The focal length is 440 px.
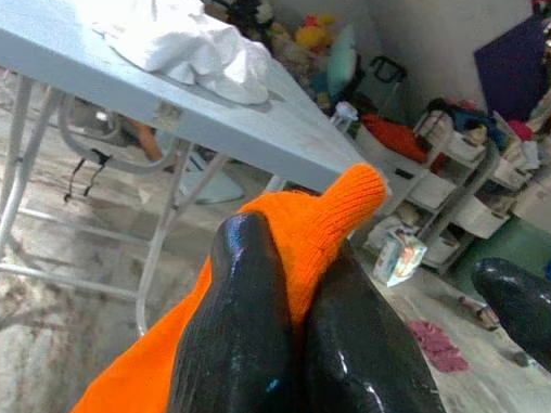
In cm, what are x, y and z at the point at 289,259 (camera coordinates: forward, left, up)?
(7.3, -0.2, -0.9)

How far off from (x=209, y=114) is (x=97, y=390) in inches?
19.09

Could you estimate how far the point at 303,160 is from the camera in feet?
2.026

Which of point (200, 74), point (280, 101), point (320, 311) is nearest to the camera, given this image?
point (320, 311)

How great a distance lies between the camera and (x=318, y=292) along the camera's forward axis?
69 mm

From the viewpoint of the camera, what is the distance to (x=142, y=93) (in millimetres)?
521

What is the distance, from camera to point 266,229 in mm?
81

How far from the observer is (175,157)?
1.040 meters

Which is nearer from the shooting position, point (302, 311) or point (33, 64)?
point (302, 311)

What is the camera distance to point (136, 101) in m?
0.524

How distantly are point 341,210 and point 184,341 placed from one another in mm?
33

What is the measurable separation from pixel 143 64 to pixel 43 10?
0.492 ft

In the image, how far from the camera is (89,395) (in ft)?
0.348

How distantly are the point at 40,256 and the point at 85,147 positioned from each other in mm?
401

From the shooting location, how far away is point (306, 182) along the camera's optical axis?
635mm

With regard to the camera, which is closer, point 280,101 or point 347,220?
point 347,220

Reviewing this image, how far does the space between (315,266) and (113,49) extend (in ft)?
1.953

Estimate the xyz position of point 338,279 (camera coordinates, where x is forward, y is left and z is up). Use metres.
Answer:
(0.070, -0.010, -0.012)

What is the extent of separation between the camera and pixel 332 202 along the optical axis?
77mm

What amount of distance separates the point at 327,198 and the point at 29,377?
1043 millimetres

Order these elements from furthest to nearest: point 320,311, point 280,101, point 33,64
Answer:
point 280,101
point 33,64
point 320,311

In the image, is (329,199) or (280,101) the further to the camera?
(280,101)

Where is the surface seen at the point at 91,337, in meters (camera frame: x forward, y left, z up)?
(1.045, 0.449, -0.321)
